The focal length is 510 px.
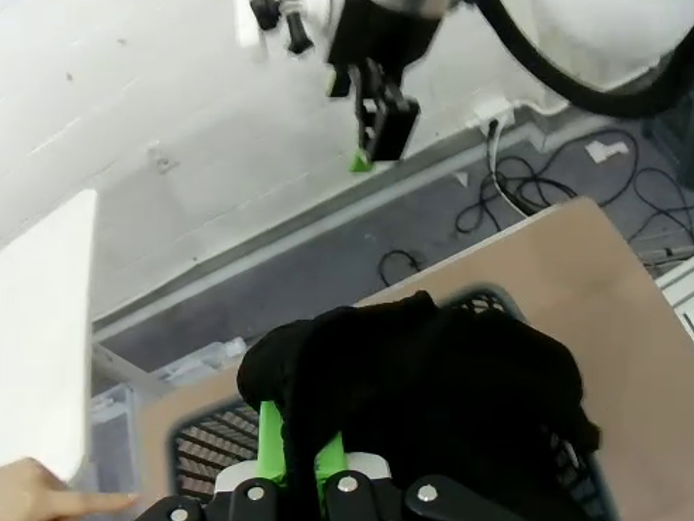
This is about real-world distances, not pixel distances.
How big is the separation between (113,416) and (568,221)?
5.650 feet

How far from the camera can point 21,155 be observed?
128.8 centimetres

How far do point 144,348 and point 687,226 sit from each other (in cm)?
195.3

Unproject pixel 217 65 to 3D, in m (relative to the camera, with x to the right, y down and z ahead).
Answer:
(-0.348, -0.539, 1.301)

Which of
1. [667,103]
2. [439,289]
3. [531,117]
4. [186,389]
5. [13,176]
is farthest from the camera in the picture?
[531,117]

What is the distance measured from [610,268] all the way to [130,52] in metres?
1.230

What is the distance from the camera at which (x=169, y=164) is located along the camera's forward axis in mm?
1493

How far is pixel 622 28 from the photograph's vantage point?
0.208 m

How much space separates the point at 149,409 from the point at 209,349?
1.009 metres

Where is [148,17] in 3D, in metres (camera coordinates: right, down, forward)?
(-0.496, -0.628, 1.134)

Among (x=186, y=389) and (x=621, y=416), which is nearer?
(x=621, y=416)

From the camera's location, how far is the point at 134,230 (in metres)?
1.648

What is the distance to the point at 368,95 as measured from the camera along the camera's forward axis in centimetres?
37.6

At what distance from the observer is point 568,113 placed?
1.603 meters

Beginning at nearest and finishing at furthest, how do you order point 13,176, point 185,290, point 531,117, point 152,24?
point 152,24, point 13,176, point 531,117, point 185,290

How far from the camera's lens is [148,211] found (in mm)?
1606

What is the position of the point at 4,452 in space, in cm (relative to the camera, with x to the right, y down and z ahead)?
(-53.4, 30.0, 63.1)

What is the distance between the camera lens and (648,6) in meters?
0.190

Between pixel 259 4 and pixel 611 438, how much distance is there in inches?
17.58

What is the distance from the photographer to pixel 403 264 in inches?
64.27

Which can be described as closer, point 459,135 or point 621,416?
point 621,416

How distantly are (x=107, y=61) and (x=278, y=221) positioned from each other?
843mm

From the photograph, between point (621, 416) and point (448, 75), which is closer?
point (621, 416)
